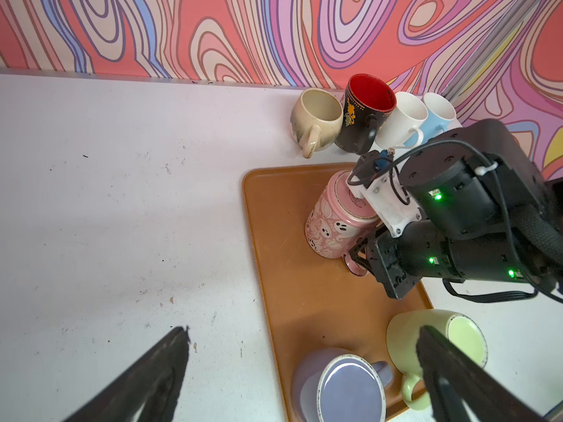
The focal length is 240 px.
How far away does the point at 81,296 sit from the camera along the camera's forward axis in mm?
310

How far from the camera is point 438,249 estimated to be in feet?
0.677

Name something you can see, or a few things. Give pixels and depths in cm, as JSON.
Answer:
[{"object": "brown rectangular tray", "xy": [291, 292], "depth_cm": 35.0}]

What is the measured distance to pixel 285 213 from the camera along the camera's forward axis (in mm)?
409

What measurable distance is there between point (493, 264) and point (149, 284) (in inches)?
14.75

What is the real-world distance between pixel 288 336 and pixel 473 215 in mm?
262

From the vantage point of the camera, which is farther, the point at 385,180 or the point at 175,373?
the point at 385,180

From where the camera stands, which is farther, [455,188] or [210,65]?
[210,65]

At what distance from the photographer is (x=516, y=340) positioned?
14.94 inches

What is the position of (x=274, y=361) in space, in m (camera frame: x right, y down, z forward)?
(-0.006, 0.182, 0.309)

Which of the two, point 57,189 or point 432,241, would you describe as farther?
point 57,189

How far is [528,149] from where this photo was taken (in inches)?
22.30

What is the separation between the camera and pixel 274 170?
1.442 ft

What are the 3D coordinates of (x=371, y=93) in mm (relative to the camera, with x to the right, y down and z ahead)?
(191, -232, 477)

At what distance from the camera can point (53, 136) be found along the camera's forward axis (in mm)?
401

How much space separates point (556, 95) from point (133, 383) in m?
0.884

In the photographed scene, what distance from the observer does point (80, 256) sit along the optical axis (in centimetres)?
33.0

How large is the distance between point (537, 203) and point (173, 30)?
58.9 centimetres
